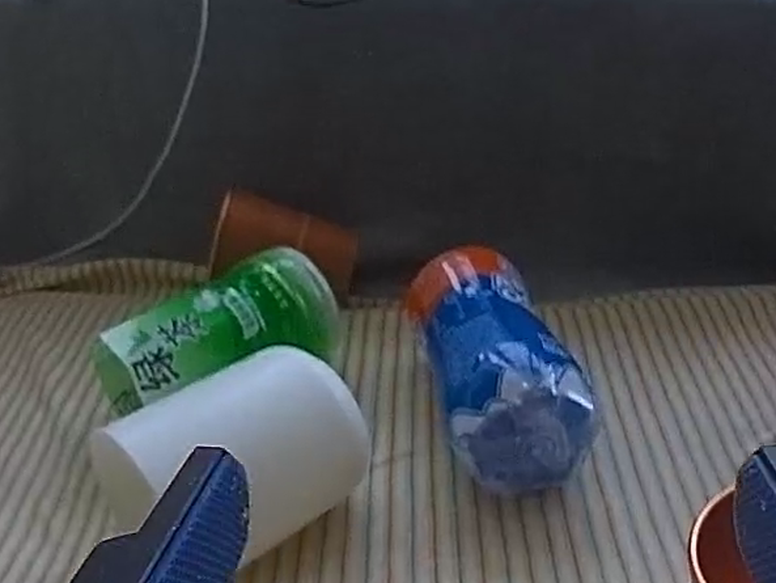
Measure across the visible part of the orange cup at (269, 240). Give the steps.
Actual size ≈ 8.6 cm
Opposite edges: (215, 231), (357, 255)
Size in pixels = √((357 - 215)² + (255 - 231)²) = 144 px
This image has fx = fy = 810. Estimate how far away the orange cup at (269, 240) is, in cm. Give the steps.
Depth = focal length × actual size / size in pixels = 810 × 8.6 / 144 = 48.4 cm
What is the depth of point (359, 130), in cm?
49.4
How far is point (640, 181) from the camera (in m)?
0.528
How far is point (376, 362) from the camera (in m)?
0.428
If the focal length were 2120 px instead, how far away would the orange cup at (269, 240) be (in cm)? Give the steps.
Depth = focal length × actual size / size in pixels = 2120 × 8.6 / 144 = 126.6 cm
